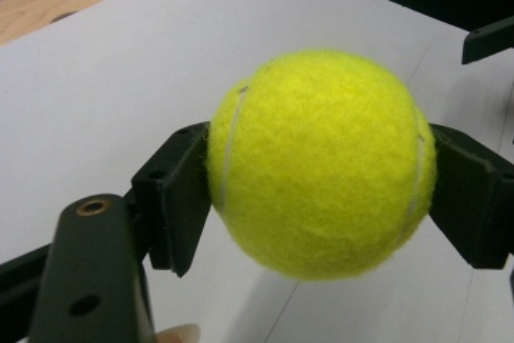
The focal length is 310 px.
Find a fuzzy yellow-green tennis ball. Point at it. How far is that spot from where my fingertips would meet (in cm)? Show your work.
Where the fingertips would meet: pixel (309, 158), depth ≈ 10.8 cm
Fuzzy yellow-green tennis ball: pixel (321, 167), depth ≈ 5.8 cm
Forward = object depth - fingertip depth = 5.8 - 10.8 = -5.0 cm
Right of the fingertips ≈ 0.0 cm
Down from the fingertips ≈ 0.4 cm
Straight-line distance = √(forward² + right² + down²) = √((-5.0)² + 0.0² + 0.4²) = 5.0 cm
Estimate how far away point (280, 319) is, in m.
0.164
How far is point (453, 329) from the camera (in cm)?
17.4
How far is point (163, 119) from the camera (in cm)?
23.0
